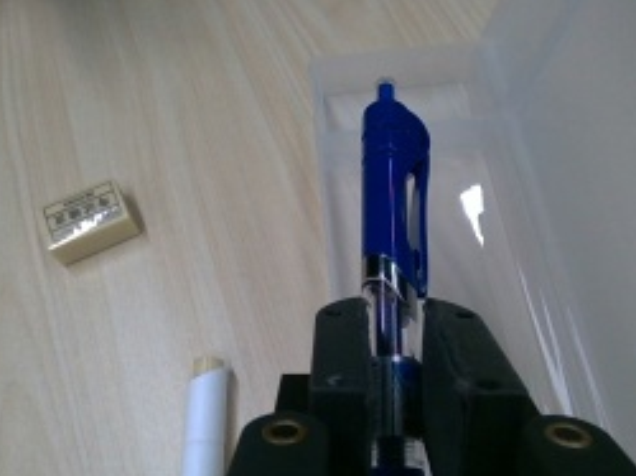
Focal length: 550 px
Query: Where along the depth axis is the blue pen at pixel column 395, row 133, counting from the camera? Answer in mm.
Result: 117 millimeters
Query: teleop here, will the small beige eraser at pixel column 90, row 222 fit between the pads at 20 millimeters open?
Result: no
Query: checking depth order, the white pen at pixel column 204, row 411 or the small beige eraser at pixel column 90, row 222 nearer the camera?
Result: the white pen
